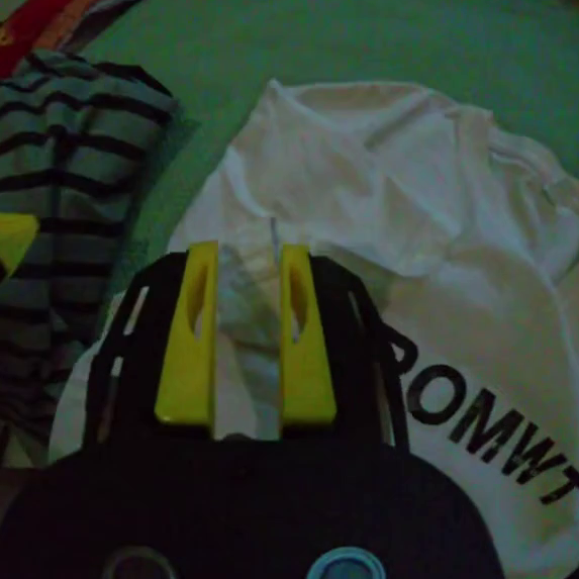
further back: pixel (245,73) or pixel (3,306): pixel (245,73)
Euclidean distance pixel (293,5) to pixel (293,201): 38.1 cm
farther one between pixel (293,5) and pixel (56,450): pixel (293,5)
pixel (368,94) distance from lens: 24.5 cm
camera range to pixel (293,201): 24.2 cm
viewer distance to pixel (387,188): 23.7 cm
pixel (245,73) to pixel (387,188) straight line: 23.4 cm
